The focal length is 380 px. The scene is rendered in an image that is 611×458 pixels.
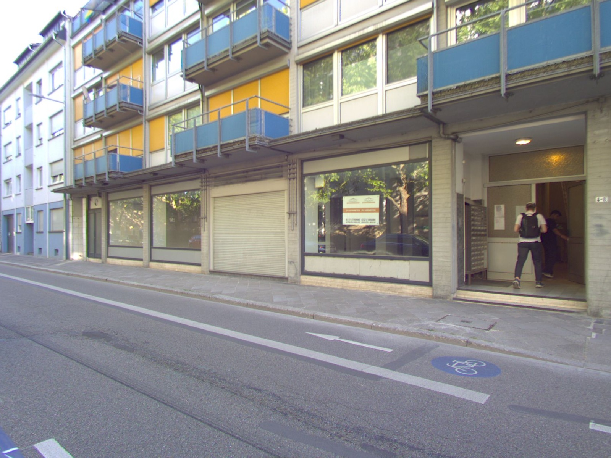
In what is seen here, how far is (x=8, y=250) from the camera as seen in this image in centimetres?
2983

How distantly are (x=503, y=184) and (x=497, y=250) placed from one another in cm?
159

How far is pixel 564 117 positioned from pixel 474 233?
8.82ft

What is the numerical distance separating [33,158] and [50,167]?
10.4ft

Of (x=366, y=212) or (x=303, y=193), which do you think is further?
(x=303, y=193)

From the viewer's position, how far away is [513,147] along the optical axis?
9314mm

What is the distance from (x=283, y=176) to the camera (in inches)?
426

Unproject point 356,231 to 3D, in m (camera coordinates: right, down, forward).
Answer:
(2.70, 0.12, 20.59)

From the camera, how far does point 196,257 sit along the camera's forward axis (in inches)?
528

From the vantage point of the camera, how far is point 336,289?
31.5ft

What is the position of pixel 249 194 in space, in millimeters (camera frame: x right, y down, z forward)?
(-1749, -1032, 11740)

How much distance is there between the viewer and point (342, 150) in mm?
9515

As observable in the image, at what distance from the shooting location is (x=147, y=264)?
15.3 meters

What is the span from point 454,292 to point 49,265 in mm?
19188

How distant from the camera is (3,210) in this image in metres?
29.4

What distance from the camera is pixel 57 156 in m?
21.6

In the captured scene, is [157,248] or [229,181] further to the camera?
[157,248]

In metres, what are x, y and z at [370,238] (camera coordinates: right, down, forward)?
(3.46, 0.50, 20.60)

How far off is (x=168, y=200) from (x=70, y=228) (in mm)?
7559

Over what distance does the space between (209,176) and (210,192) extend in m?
0.51

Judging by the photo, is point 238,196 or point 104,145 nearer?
point 238,196

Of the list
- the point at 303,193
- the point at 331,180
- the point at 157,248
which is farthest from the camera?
the point at 157,248

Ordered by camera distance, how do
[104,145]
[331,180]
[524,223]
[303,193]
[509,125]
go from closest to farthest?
[509,125]
[524,223]
[303,193]
[331,180]
[104,145]
